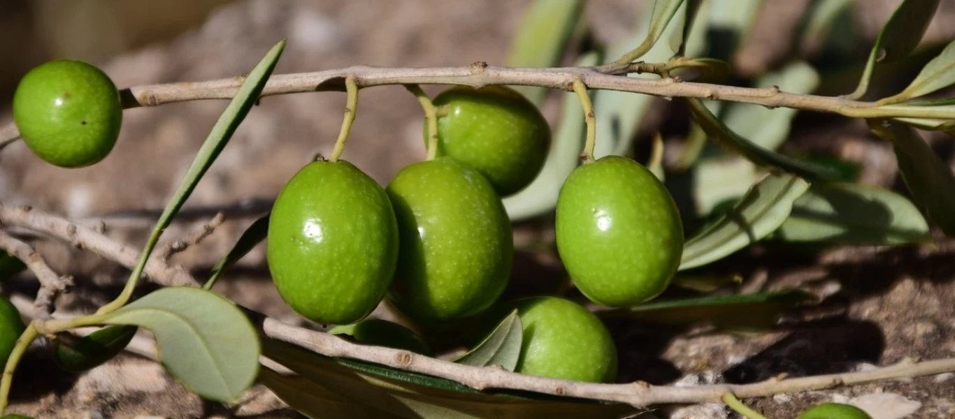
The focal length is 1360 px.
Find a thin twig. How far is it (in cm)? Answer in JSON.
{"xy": [192, 238], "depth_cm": 19.9}
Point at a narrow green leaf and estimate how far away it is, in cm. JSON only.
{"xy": [716, 309], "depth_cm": 21.7}
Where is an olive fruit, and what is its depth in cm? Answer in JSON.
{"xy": [331, 242], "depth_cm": 18.3}
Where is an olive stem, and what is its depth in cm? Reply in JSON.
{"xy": [347, 119], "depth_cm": 19.4}
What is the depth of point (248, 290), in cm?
26.0
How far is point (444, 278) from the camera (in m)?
0.193
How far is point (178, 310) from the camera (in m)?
0.178
